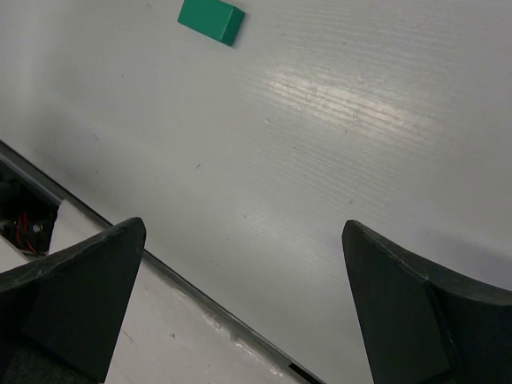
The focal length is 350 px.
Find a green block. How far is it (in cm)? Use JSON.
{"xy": [209, 16], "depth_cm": 29.2}
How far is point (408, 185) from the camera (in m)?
0.226
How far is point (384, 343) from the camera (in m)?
0.100
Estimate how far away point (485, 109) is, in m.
0.202
